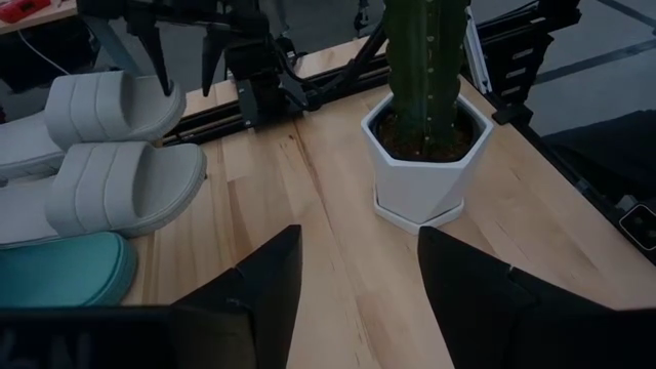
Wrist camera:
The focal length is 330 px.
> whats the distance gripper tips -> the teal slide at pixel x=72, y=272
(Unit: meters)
0.303m
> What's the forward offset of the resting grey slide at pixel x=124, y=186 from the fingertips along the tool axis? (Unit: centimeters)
19.9cm
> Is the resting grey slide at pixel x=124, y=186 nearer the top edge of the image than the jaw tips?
yes
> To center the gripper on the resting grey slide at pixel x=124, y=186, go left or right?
left
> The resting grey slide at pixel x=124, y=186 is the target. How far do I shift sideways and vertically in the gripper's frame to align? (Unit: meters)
left: 0.208m and down: 0.051m
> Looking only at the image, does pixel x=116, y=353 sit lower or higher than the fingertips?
lower
